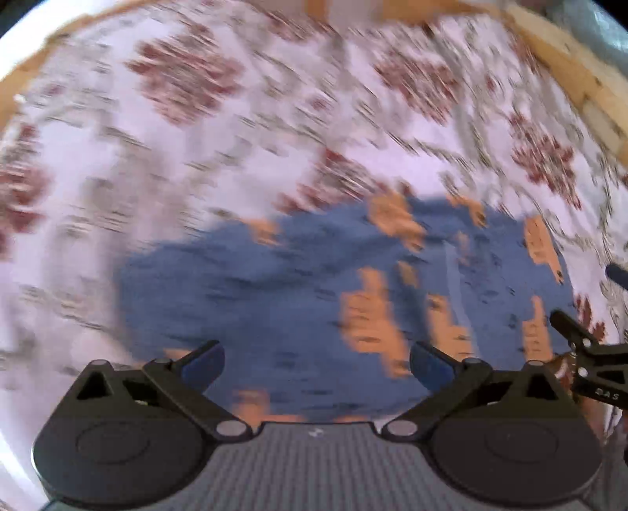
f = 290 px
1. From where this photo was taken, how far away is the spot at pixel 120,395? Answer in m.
It's about 0.063 metres away.
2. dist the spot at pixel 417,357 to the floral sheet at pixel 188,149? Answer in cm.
Estimated: 30.0 centimetres.
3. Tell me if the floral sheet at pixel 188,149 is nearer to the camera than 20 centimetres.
nope
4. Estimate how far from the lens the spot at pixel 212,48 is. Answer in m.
It's about 0.302 metres away.
